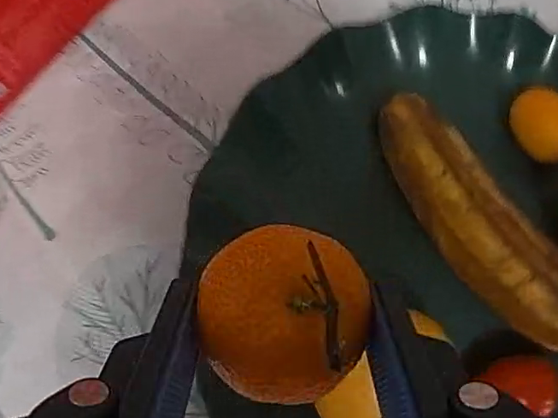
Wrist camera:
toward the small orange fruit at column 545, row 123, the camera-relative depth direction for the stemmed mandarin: farther
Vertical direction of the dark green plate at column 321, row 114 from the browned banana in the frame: up
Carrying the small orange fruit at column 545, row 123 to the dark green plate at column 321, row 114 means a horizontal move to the left in the frame.
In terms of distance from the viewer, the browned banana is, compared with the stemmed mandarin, farther.
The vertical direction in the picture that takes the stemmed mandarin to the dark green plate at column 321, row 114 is up.
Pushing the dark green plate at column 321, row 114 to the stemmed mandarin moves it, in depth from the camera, closer
